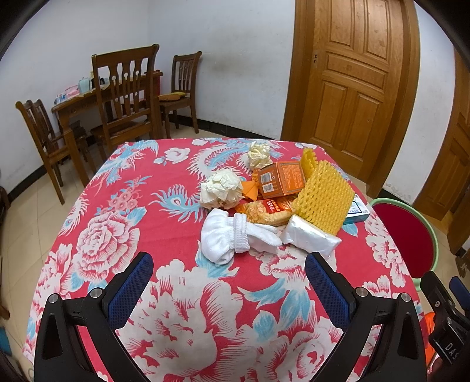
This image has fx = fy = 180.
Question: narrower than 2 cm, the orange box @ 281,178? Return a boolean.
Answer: false

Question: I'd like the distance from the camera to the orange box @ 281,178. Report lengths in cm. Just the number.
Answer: 22.4

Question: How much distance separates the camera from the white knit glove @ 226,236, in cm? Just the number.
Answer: 18.6

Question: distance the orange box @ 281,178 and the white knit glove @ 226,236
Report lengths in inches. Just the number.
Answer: 4.0

